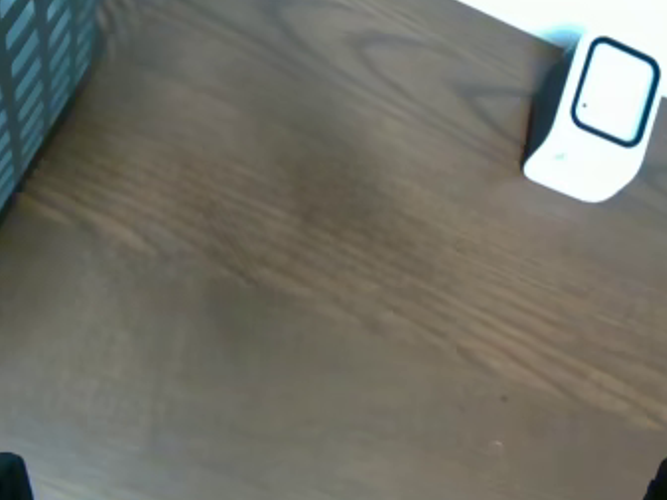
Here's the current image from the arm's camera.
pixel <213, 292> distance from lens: 47.4 centimetres
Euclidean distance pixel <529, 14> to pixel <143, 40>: 36.8 centimetres
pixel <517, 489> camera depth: 48.7 centimetres
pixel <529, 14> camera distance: 63.6 centimetres
